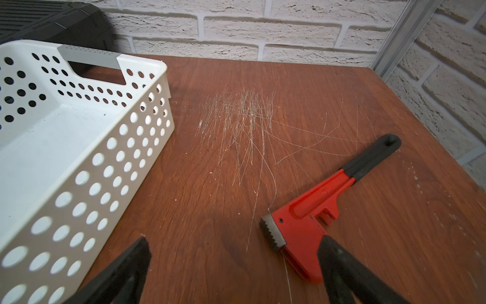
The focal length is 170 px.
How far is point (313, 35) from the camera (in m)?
0.38
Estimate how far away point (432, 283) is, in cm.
13.9
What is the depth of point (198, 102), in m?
0.28
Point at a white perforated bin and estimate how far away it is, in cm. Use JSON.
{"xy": [85, 132], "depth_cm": 22.6}
